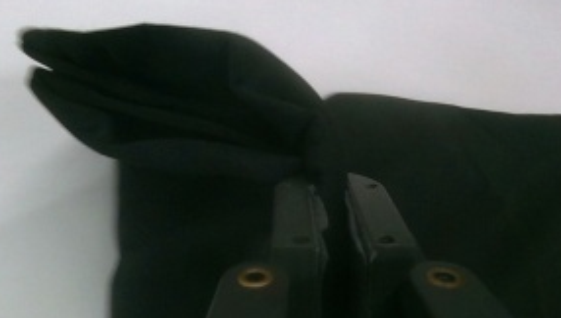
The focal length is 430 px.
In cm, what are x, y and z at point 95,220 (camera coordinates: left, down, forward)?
(7.2, 2.4, 16.4)

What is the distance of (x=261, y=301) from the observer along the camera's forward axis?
65 mm

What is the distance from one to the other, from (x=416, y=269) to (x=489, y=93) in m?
0.253

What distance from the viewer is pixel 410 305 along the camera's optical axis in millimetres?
71

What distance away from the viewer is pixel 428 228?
0.686 ft

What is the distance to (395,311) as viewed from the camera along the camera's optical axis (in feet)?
0.259

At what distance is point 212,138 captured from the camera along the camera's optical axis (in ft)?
0.511

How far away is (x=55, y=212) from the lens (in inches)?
6.33

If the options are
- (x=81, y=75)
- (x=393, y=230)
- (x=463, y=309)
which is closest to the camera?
(x=463, y=309)

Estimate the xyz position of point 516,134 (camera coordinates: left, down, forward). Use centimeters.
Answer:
(-14.9, -1.5, 26.7)

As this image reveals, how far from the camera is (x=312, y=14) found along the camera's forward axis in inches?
10.68

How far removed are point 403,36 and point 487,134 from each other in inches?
3.40

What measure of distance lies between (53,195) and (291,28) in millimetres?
162

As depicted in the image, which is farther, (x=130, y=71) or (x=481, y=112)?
(x=481, y=112)

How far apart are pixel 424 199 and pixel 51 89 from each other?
17.3cm

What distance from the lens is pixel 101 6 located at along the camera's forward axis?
0.221 m

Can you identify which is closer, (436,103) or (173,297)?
(173,297)

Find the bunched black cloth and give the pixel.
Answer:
[193,97]
